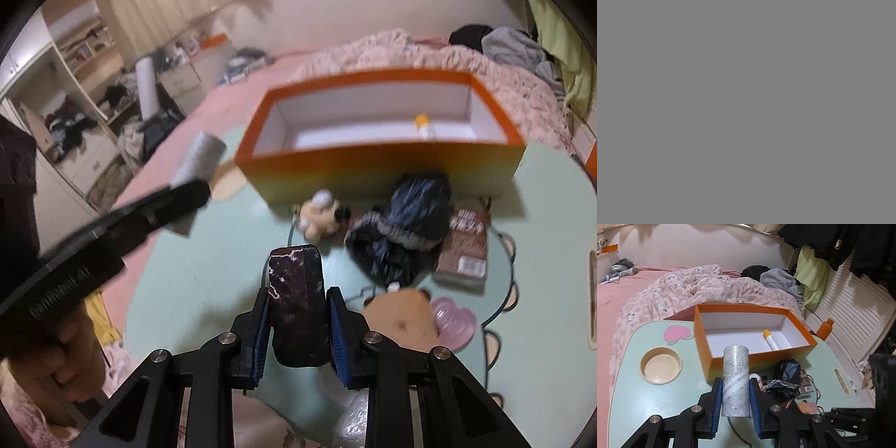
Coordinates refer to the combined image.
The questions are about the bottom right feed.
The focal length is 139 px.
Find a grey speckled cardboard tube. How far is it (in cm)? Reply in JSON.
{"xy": [735, 382], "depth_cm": 10.7}
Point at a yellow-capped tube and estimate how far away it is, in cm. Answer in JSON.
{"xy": [770, 341], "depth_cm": 30.9}
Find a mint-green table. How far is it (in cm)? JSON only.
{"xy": [629, 399], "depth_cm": 15.3}
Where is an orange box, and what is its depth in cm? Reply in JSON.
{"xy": [758, 357], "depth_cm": 20.3}
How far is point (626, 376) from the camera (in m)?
0.17
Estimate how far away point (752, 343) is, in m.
0.31
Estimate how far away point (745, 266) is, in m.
1.21
